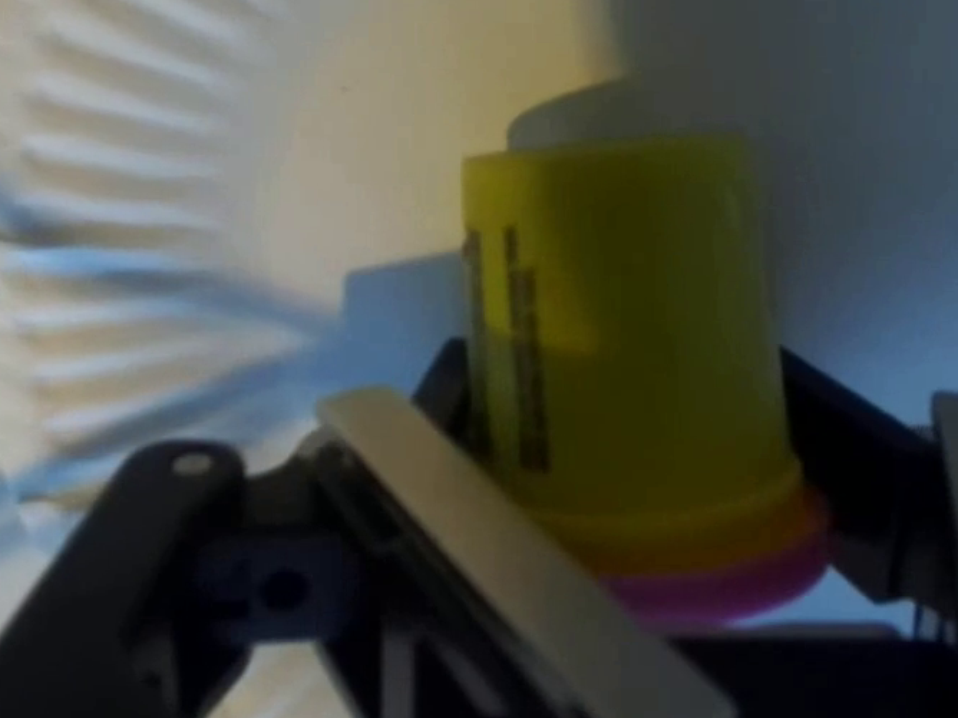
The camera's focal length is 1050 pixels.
How much jaw opening does the yellow container seen at (x=627, y=439) require, in cm? Round it. Reply in plain English.
The real-world width of the yellow container seen at (x=627, y=439) is close to 4 cm.
What's the camera's distance to the yellow container seen at (x=627, y=439), in cm? Round it. Reply in plain English.
From where the picture was taken, the yellow container seen at (x=627, y=439) is about 12 cm away.
